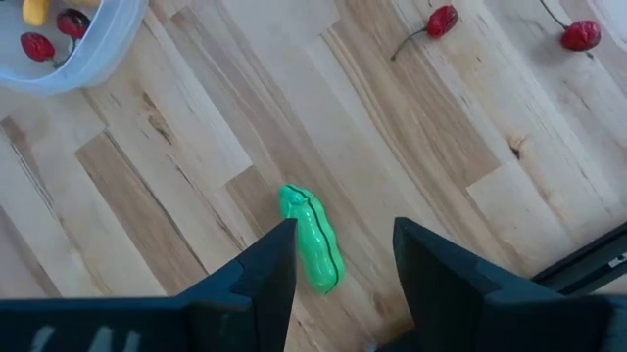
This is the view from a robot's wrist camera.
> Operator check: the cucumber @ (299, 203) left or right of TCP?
left
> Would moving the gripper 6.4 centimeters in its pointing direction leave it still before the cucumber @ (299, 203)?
yes
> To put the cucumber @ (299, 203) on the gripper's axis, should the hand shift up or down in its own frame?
down
